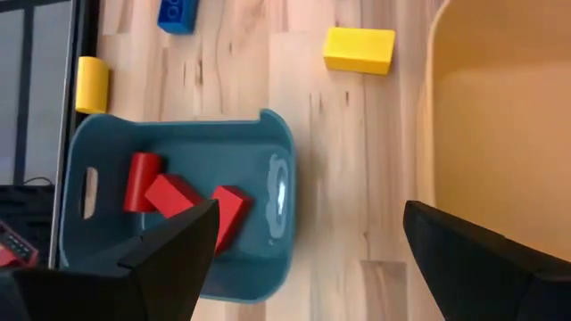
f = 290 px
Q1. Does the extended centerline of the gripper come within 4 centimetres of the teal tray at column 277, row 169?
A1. No.

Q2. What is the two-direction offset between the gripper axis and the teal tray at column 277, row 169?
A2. You'd move 2.2 centimetres left and 5.1 centimetres down.

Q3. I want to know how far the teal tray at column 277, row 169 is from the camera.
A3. Close to 29.2 centimetres.

